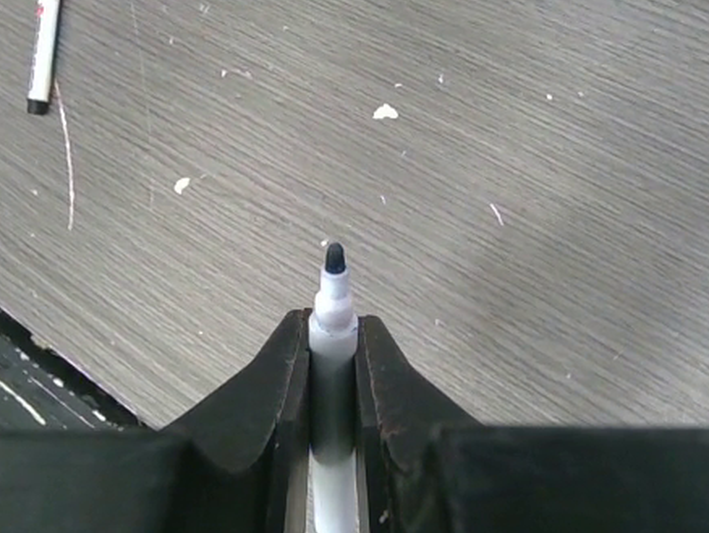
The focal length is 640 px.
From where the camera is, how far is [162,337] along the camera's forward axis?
1.036 ft

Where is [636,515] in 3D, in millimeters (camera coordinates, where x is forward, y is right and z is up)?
(32, 14, -12)

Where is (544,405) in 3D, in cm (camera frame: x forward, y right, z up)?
(26.0, 7.7, -5.6)

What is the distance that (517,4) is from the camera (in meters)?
0.254

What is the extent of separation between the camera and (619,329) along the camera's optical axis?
24.9 centimetres

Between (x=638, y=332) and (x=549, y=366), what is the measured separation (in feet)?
0.119

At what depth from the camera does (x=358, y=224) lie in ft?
0.920

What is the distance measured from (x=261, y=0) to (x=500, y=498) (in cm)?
29.5

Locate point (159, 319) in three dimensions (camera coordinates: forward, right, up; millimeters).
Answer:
(316, -97, -27)

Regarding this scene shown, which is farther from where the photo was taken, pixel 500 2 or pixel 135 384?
pixel 135 384

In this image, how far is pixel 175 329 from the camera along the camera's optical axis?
0.313m

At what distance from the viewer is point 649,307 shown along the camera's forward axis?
0.245 meters

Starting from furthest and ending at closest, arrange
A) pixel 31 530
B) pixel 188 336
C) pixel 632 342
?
pixel 188 336
pixel 632 342
pixel 31 530

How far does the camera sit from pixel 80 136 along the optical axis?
12.84 inches

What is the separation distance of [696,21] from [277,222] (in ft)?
0.614

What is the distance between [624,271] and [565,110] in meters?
0.067

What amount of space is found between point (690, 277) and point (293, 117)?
0.177 m

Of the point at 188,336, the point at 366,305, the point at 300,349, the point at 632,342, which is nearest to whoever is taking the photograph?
the point at 300,349

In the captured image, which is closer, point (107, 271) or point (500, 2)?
point (500, 2)

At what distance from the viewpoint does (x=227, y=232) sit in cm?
30.1

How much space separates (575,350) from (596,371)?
0.037 ft

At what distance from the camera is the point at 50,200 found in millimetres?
334

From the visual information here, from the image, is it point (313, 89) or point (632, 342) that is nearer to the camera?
point (632, 342)
